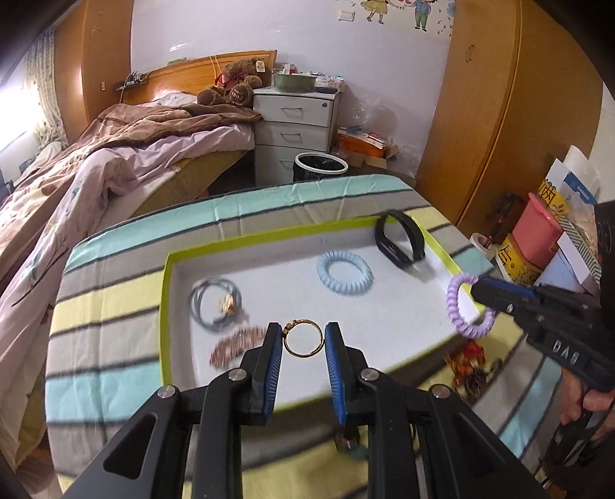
In the depth comparison of point [286, 468] and point [150, 101], the closer one is point [286, 468].
Measured in 3D, the distance from point [360, 295] to point [492, 352] is 16.7 cm.
The depth gap between point [387, 392] and the farther point [360, 295] is 15.6 cm.
Ranking point [397, 192] and point [420, 334] by depth, the farther comes out as point [397, 192].
The camera is separated from point [492, 352] by 18.2 cm.
